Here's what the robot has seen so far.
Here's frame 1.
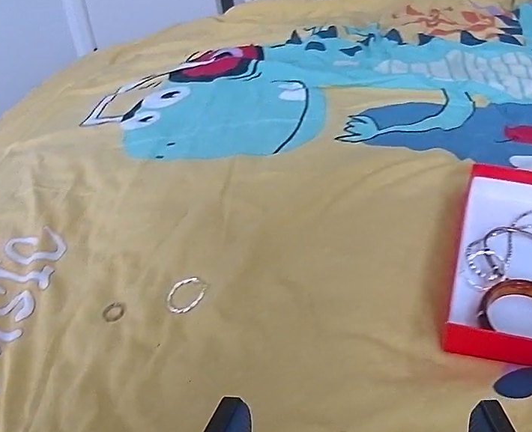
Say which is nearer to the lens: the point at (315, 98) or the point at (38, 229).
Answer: The point at (38, 229).
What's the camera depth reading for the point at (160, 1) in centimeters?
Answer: Approx. 208.2 cm.
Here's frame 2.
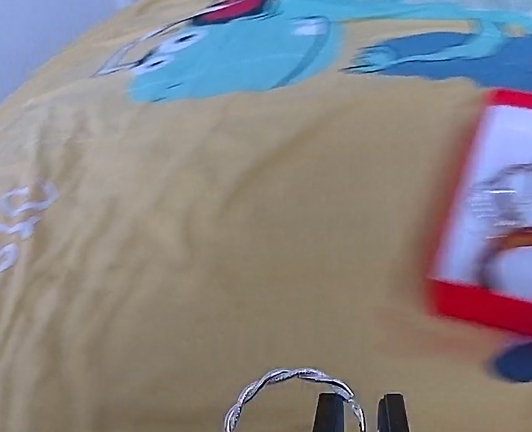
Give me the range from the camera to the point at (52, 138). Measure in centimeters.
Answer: Approx. 61.7 cm.
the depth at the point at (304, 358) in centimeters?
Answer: Approx. 26.2 cm.
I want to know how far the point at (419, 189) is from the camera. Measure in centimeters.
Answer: Approx. 33.3 cm.
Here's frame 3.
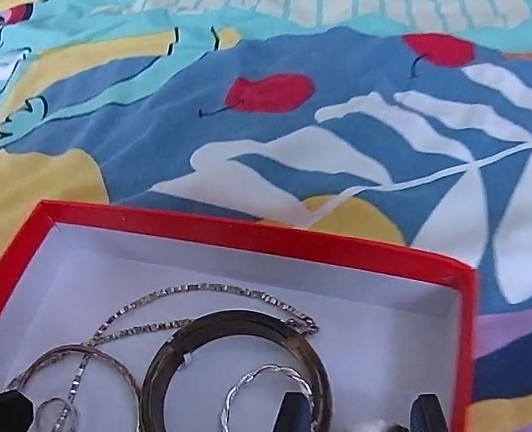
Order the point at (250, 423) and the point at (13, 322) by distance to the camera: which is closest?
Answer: The point at (250, 423).
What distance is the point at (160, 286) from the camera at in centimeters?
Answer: Approx. 21.1 cm.
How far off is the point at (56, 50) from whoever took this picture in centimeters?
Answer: Approx. 46.1 cm.
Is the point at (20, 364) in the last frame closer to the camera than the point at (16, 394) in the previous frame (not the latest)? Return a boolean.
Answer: True
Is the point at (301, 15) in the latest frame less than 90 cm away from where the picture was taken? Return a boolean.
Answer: True
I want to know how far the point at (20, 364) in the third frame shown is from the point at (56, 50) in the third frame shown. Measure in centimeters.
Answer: Approx. 38.6 cm.
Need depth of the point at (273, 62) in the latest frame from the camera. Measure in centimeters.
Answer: Approx. 34.8 cm.
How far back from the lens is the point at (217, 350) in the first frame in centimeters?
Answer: Approx. 36.7 cm.
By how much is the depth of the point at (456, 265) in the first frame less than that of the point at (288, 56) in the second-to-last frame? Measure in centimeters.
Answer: 23.0 cm.
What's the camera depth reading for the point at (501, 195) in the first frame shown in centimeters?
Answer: Approx. 43.3 cm.
